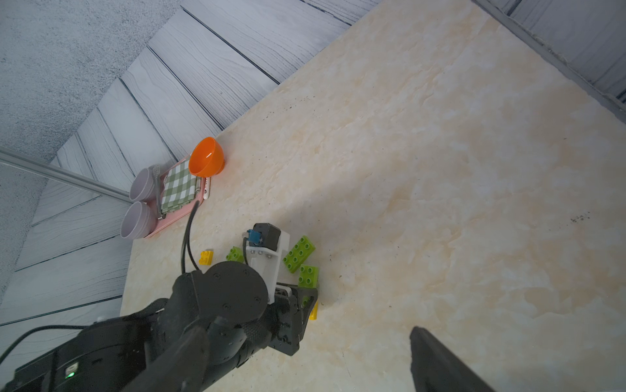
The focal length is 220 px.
Prompt: The long studded lime brick at 303,248: nearer than 20 centimetres to the end effector's fingertips? Reply YES or NO.
Response: NO

